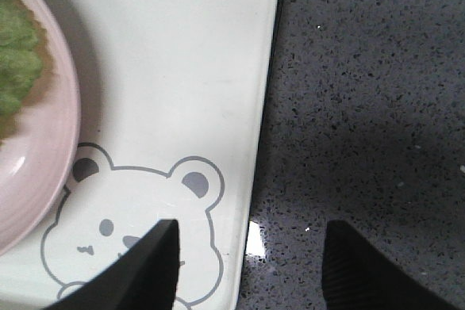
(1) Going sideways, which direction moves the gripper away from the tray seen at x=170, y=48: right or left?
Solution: right
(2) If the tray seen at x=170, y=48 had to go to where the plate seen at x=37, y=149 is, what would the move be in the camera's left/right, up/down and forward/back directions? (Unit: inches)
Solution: left by 3.2 inches, down by 2.4 inches, forward by 0.3 inches
